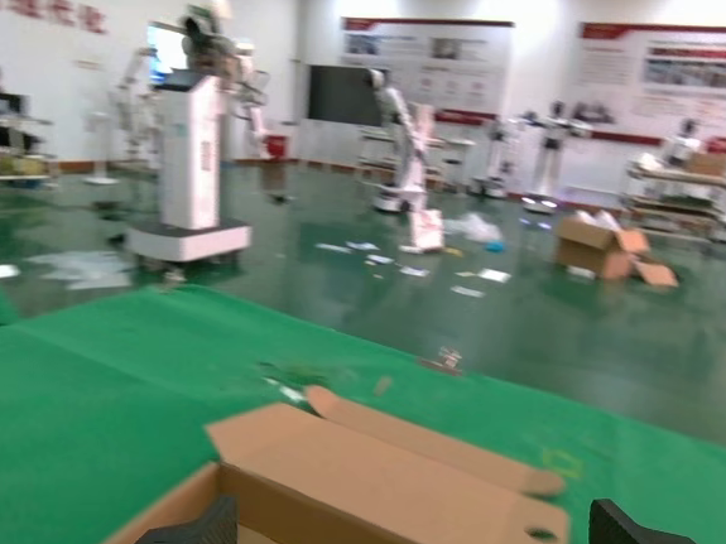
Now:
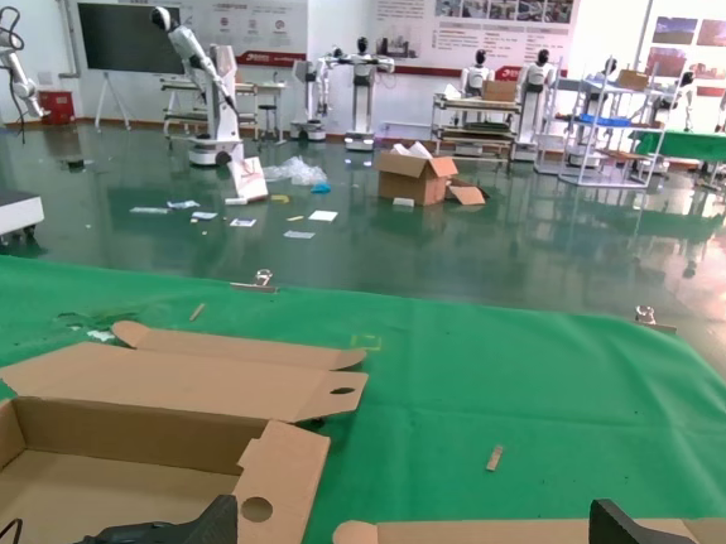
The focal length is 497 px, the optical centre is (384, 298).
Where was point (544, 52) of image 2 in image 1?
out of view
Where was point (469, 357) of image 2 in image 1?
[692, 516]
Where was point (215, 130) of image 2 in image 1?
[401, 180]
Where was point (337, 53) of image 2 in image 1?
[530, 115]
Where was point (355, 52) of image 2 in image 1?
[548, 115]
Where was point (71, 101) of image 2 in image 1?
[286, 144]
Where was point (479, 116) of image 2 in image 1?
[678, 189]
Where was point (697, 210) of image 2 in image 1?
out of view
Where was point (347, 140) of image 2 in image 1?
[527, 200]
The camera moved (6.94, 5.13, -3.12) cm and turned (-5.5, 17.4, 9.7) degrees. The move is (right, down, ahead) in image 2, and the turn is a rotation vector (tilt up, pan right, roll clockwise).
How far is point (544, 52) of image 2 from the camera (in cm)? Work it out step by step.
Same point in image 1: out of view, so can't triangulate
Depth ≈ 527.3 cm
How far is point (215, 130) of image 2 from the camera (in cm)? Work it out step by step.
Same point in image 1: (401, 180)
Lens distortion: small
Corrected for the turn = (401, 180) rotated by (5.5, -17.4, -9.7) degrees = (219, 134)
Disparity in x = 219 - 215 = 4 px, too small to triangulate
Depth ≈ 469.4 cm
